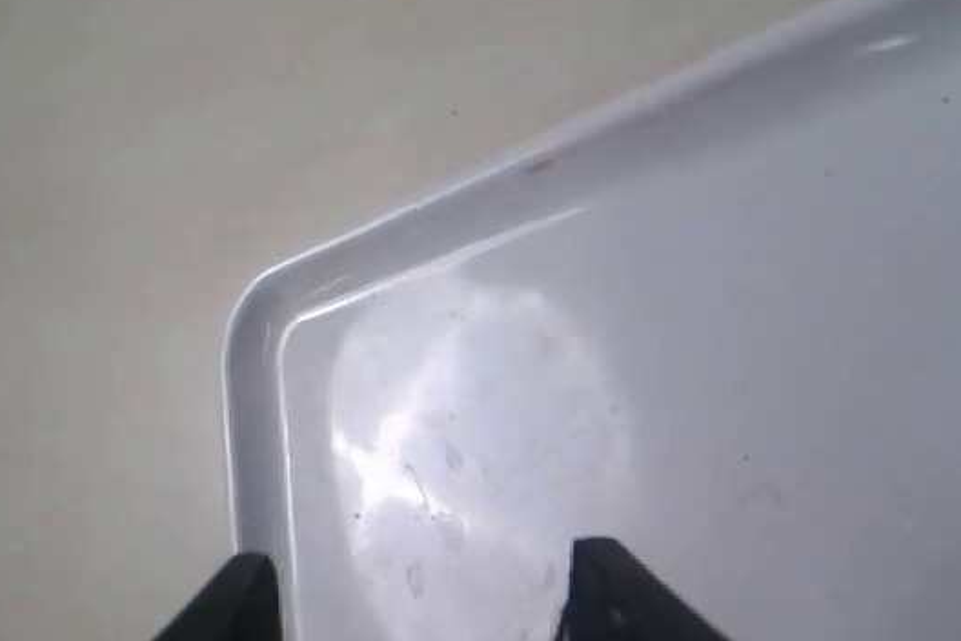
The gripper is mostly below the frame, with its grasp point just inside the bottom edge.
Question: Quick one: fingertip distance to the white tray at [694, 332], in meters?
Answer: 0.112 m away.

